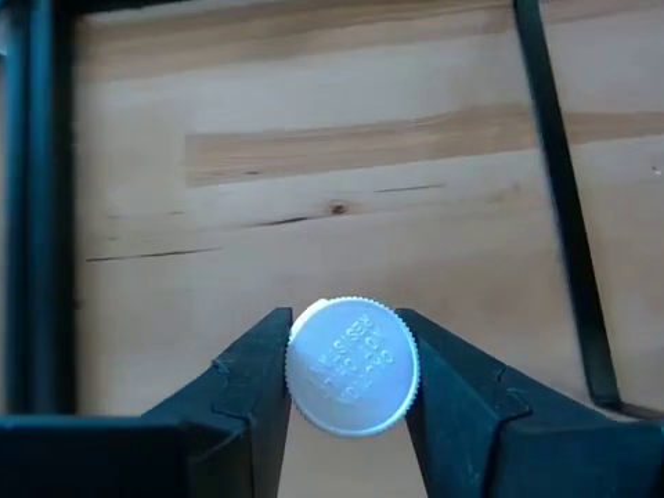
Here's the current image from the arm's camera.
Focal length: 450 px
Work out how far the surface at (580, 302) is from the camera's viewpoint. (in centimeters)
Roughly 18.3 centimeters

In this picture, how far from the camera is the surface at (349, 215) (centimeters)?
Roughly 19.1 centimeters

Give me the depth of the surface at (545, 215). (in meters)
Roughly 0.190 meters

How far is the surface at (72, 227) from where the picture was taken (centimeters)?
Roughly 18.8 centimeters

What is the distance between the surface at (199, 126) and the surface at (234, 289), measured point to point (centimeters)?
Roughly 7.6 centimeters

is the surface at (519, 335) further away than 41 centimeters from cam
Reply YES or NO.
NO

